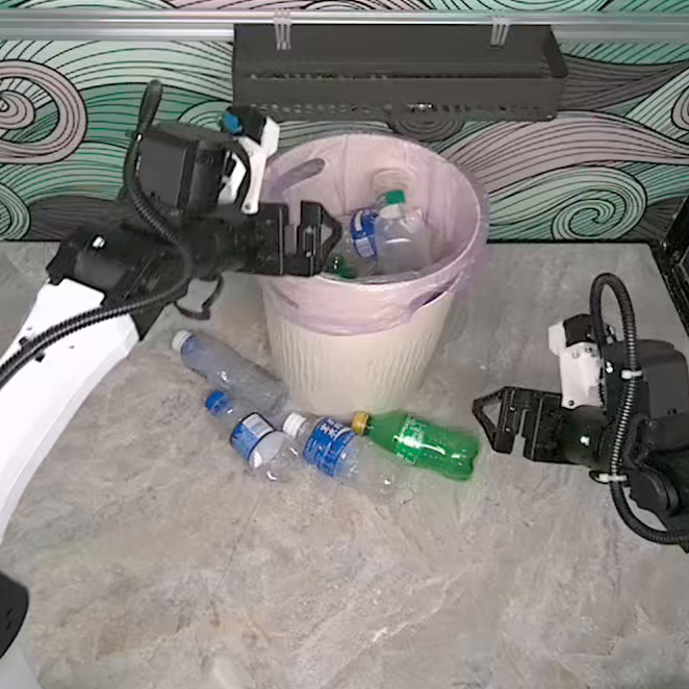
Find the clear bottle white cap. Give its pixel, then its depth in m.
(224, 368), 1.025 m
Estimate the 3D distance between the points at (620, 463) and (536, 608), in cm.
33.2
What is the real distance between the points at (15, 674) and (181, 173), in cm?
40.1
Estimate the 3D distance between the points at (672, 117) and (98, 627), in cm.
103.0
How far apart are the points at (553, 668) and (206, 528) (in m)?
0.420
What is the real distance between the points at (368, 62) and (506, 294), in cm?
42.9
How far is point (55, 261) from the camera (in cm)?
53.1
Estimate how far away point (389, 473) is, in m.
0.907
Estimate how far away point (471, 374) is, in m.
1.078
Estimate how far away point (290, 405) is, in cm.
102.2
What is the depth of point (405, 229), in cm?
95.2
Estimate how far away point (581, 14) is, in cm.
96.7
